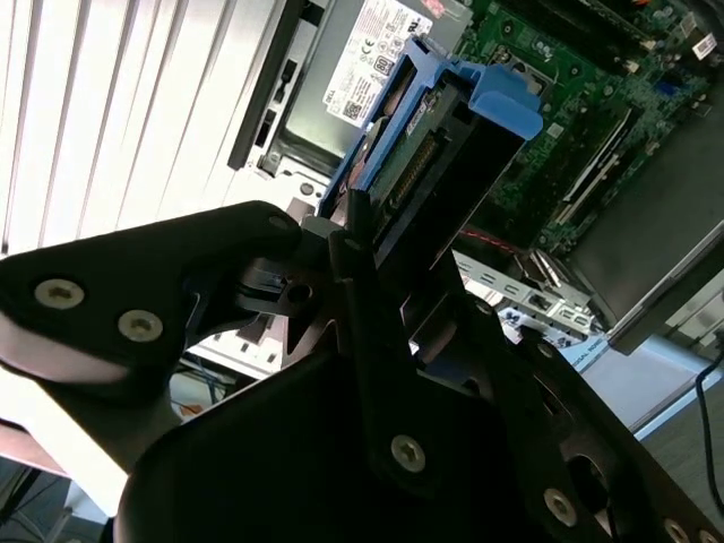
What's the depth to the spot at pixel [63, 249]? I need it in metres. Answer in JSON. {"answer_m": 0.075}
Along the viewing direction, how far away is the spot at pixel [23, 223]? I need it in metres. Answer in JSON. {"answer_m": 0.529}
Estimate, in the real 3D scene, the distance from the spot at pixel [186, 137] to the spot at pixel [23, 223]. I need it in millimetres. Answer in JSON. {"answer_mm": 242}
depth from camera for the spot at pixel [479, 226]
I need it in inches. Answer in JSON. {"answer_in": 14.0}
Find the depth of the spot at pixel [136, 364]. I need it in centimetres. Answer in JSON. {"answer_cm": 6.4}
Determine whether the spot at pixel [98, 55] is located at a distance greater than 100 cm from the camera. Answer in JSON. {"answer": false}
